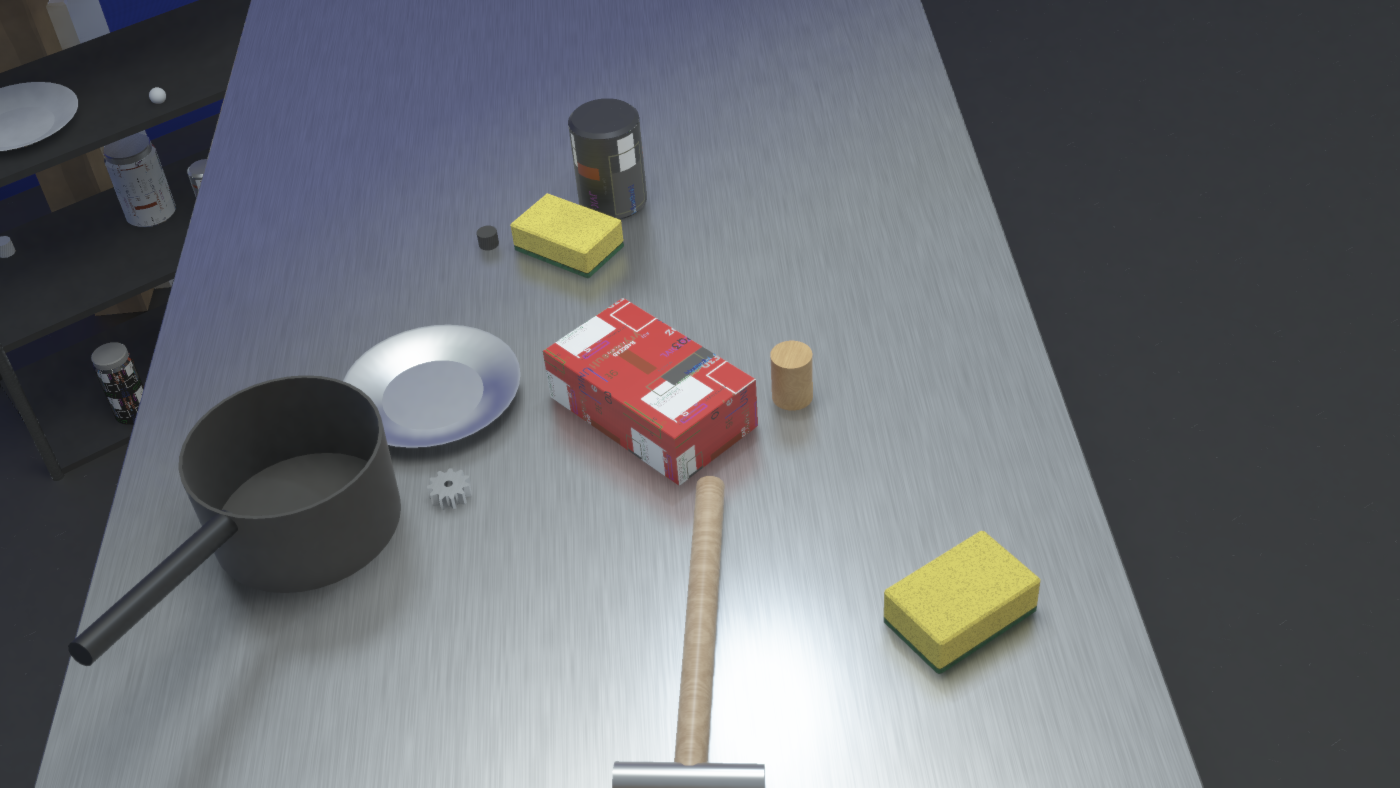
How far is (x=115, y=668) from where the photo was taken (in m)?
1.27

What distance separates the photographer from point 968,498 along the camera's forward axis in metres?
1.35

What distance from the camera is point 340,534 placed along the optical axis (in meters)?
1.29

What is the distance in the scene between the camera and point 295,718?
1222mm

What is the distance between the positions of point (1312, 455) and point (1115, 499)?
35.2cm

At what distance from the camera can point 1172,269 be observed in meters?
3.00

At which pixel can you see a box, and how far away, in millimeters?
(652,390), 1385 millimeters

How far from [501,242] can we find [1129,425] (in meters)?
1.42

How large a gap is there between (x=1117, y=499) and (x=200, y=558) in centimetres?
172.5

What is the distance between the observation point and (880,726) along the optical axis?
3.884 ft

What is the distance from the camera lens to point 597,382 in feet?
4.58

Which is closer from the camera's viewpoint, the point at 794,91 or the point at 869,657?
the point at 869,657

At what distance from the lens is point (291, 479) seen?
140.9cm

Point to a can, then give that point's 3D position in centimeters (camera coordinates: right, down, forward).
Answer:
[608,157], at (-9.4, -24.4, 161.3)

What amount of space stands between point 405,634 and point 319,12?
106.6 cm

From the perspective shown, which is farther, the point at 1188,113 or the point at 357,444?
the point at 1188,113

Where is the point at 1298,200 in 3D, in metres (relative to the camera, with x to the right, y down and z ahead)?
(1.195, -0.386, 3.128)

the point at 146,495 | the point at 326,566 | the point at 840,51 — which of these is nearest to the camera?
the point at 326,566

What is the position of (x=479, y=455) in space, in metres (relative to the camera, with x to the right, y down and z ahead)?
(-0.200, 0.056, 1.423)
